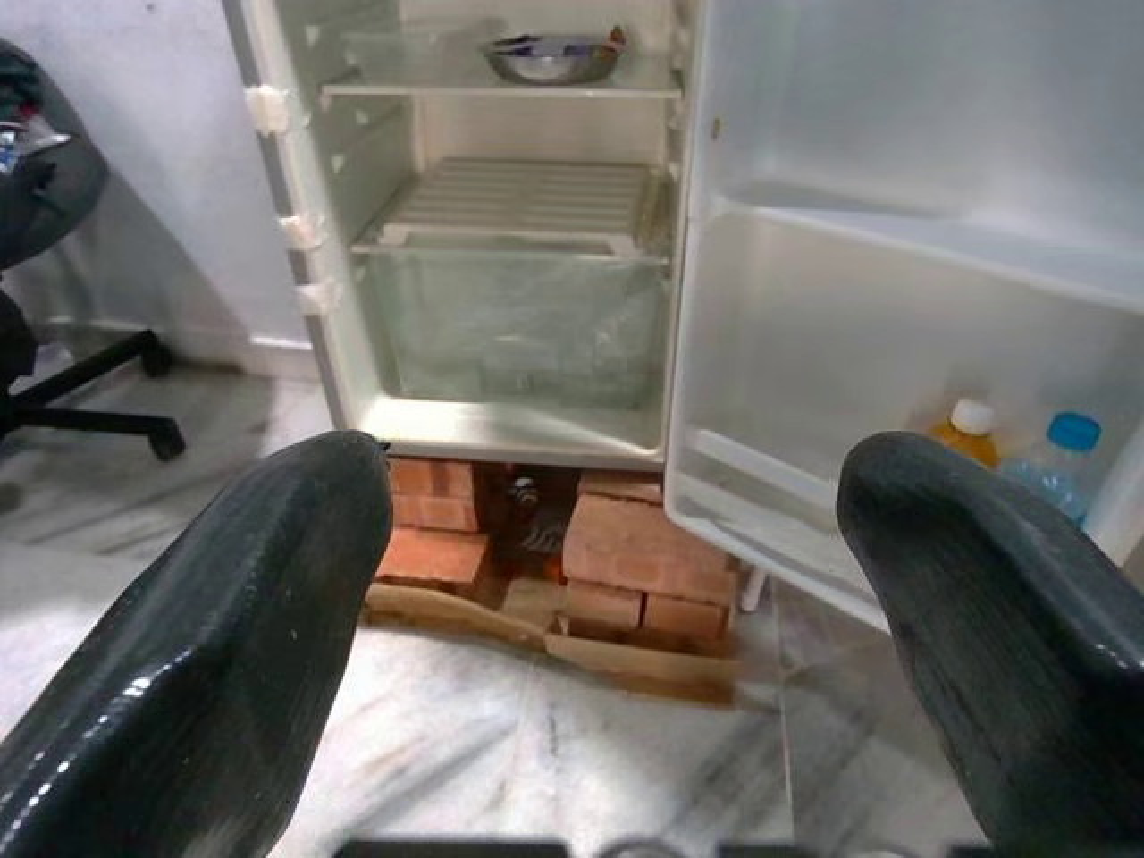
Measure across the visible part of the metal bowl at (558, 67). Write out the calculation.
Actual size ≈ 12.4 cm
Edges: (492, 67), (614, 67)
Size in pixels = 614 - 492 = 122 px
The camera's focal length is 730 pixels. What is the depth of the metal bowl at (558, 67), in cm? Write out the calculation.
Depth = focal length * actual size / size in pixels = 730 * 12.4 / 122 = 74.2 cm
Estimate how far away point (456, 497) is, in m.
0.997
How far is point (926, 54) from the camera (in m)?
0.480
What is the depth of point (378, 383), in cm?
96.4
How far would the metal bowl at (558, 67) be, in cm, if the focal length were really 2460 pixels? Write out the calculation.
Depth = focal length * actual size / size in pixels = 2460 * 12.4 / 122 = 250.0 cm
